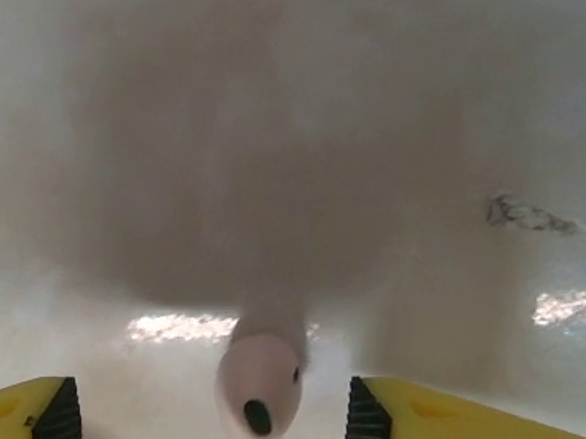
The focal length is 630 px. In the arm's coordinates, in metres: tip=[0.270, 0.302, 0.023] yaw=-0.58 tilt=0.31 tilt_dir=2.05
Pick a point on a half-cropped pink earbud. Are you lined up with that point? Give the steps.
Half-cropped pink earbud: at (259, 387)
Spot straight below the gripper: (223, 389)
Error right in the image ≈ 0.006 m
Error up in the image ≈ 0.002 m
Image right, in the arm's axes = (cos(yaw), sin(yaw)) = (cos(-0.58), sin(-0.58)) = (0.836, -0.548)
Image up, in the arm's axes = (-sin(yaw), cos(yaw)) = (0.548, 0.836)
Move = error right × image right + error up × image up = 0.006 × (0.836, -0.548) + 0.002 × (0.548, 0.836) = (0.006, -0.002) m
New position = tip + move = (0.270, 0.302) + (0.006, -0.002) = (0.276, 0.300) m
Length of the move = √(0.006² + (-0.002)²) = 0.006 m
Lined up (within 0.02 m)? 0.006 < 0.02, so yes
